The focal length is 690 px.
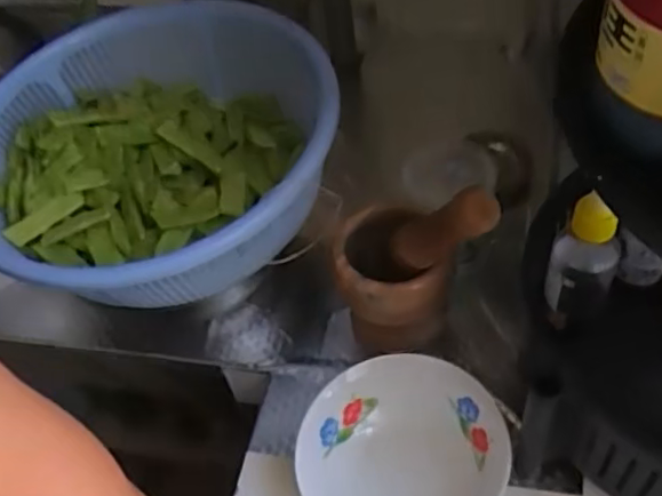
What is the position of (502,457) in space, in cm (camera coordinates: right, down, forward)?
(12.6, 15.4, 49.5)

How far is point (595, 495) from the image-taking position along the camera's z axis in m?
0.510

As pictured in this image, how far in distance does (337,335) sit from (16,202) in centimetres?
28.3

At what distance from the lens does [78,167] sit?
587 millimetres

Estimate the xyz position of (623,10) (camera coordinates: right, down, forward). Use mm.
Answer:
(122, -99, 283)

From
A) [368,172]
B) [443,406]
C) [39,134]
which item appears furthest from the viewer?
[368,172]

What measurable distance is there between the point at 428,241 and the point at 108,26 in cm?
36.0

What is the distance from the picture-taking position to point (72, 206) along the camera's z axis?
22.77 inches

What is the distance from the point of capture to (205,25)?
0.632m

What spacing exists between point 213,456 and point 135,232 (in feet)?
1.585

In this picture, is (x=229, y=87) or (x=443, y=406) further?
(x=229, y=87)

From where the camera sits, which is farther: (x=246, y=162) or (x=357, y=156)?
(x=357, y=156)

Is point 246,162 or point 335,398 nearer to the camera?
point 335,398

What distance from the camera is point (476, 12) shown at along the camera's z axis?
88.0cm

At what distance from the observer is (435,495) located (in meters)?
0.510

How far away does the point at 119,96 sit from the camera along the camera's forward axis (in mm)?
643

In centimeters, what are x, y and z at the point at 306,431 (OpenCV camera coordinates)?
(-1.8, 14.2, 53.3)

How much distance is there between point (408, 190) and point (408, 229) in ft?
0.386

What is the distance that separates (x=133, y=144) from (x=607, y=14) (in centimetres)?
42.9

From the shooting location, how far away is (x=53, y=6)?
1009 mm

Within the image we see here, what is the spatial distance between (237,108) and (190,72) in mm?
53

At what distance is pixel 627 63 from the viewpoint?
0.960 feet

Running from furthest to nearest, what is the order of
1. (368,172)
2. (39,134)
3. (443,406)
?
(368,172) > (39,134) > (443,406)
